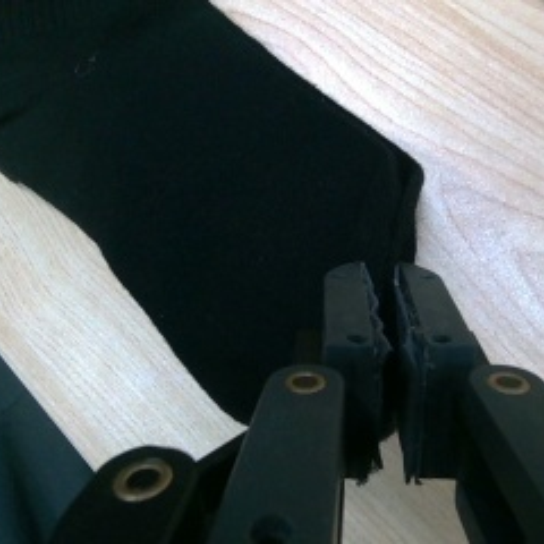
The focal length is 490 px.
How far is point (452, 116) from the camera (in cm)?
14.5
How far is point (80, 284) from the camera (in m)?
0.160
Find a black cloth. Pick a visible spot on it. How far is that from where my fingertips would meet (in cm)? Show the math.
Where the fingertips would meet: at (375, 300), depth ≈ 11.2 cm
Black cloth: at (232, 187), depth ≈ 14.7 cm
Forward = object depth - fingertip depth = 14.7 - 11.2 = 3.5 cm
Right of the fingertips ≈ -4.0 cm
Down from the fingertips ≈ -3.2 cm
Distance = sqrt(forward^2 + right^2 + down^2) = sqrt(3.5^2 + (-4.0)^2 + (-3.2)^2) = 6.2 cm
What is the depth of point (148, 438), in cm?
14.9
